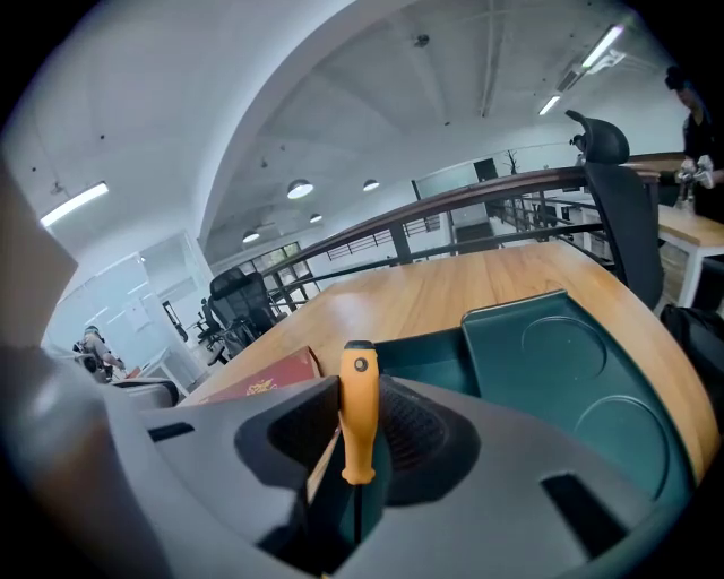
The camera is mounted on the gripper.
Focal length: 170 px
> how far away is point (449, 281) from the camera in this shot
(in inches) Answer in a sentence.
Its depth is about 16.6 inches.
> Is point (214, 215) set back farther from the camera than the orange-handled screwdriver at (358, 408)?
Yes.
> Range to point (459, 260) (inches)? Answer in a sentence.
It's about 20.4 inches away.
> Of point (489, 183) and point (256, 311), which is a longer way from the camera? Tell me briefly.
Farther: point (256, 311)
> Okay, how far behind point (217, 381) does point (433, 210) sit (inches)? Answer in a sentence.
The gap is 10.1 inches.
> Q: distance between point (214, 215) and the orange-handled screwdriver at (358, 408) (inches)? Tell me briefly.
About 118.2 inches apart.
